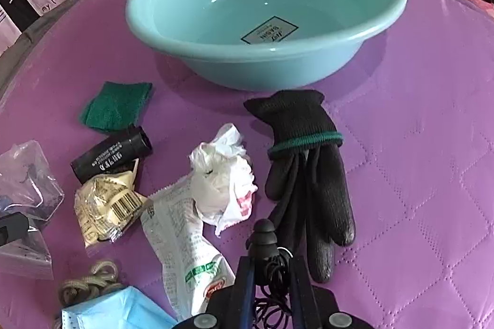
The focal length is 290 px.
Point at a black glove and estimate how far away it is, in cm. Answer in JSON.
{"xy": [307, 185], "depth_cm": 20.7}
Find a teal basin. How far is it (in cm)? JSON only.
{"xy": [273, 6], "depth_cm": 31.8}
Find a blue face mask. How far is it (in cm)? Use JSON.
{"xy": [125, 313], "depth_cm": 20.9}
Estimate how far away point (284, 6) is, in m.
0.317
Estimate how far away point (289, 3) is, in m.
0.318
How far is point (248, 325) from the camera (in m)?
0.085
